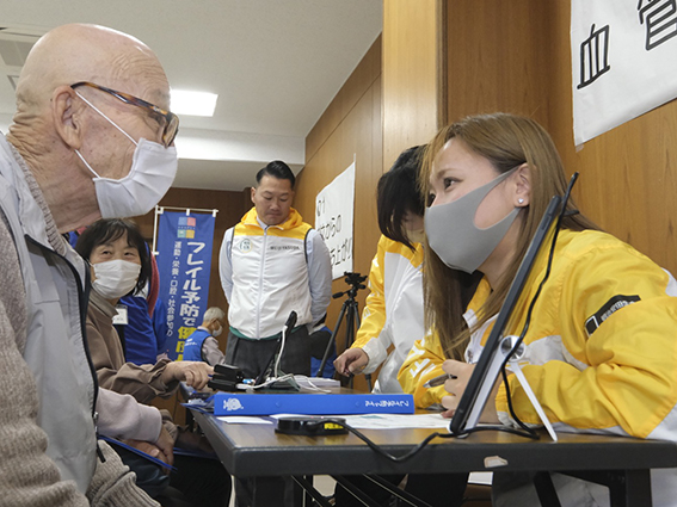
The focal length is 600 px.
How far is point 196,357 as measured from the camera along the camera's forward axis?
391 cm

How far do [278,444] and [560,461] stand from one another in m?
0.33

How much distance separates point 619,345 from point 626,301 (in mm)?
76

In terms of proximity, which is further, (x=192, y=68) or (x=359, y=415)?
(x=192, y=68)

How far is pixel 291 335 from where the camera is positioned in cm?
375

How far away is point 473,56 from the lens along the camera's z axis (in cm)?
228

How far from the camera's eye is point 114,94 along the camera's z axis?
1112 mm

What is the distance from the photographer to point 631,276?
0.90 metres

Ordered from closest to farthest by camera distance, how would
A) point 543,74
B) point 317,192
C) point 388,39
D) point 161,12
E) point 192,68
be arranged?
point 543,74
point 388,39
point 161,12
point 192,68
point 317,192

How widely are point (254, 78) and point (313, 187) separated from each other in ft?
4.63

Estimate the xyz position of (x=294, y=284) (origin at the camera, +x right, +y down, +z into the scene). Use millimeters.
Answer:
(-297, 209, 4020)

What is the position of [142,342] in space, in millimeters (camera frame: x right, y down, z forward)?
(-844, 386, 2577)

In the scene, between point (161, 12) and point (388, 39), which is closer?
point (388, 39)

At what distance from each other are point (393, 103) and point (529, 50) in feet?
2.51

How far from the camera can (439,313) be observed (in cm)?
143

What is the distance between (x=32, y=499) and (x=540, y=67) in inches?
85.7

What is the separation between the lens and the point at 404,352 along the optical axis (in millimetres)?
1970

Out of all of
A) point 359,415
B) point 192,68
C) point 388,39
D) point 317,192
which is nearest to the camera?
point 359,415

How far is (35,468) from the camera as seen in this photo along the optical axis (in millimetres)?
682

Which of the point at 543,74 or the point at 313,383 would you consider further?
the point at 543,74

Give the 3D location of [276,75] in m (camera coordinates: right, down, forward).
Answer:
(-0.55, -1.57, 5.27)

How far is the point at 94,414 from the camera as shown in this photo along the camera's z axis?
100 centimetres

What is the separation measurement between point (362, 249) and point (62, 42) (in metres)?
3.44
